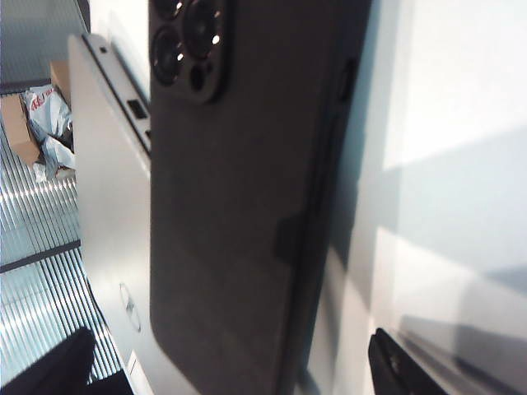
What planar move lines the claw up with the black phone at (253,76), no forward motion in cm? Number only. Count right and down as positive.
(+0.4, -5.7)
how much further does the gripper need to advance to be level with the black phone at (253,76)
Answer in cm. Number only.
4.0
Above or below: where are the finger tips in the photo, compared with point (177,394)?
above
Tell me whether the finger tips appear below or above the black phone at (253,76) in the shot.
below
